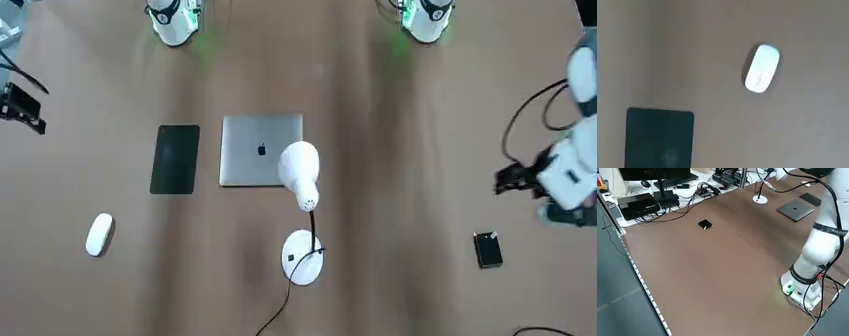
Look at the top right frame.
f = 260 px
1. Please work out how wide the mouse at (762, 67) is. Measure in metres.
0.061 m
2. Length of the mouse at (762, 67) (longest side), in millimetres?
114 mm
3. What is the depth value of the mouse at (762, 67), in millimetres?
606 mm
